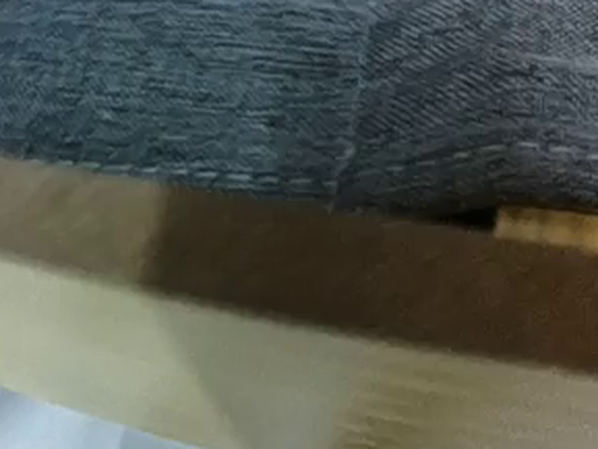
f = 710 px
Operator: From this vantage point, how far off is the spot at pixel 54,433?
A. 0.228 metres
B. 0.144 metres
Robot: B. 0.144 metres
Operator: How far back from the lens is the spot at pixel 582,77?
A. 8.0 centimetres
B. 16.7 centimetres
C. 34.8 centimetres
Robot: A. 8.0 centimetres
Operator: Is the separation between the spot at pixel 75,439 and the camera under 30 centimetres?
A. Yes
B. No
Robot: A. Yes
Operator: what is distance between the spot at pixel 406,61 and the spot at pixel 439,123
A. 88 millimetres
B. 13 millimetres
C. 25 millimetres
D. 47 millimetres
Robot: B. 13 millimetres
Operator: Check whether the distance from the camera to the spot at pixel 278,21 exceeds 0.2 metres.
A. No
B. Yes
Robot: A. No
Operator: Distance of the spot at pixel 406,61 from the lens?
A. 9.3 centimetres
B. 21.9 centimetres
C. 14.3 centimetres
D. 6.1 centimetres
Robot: A. 9.3 centimetres
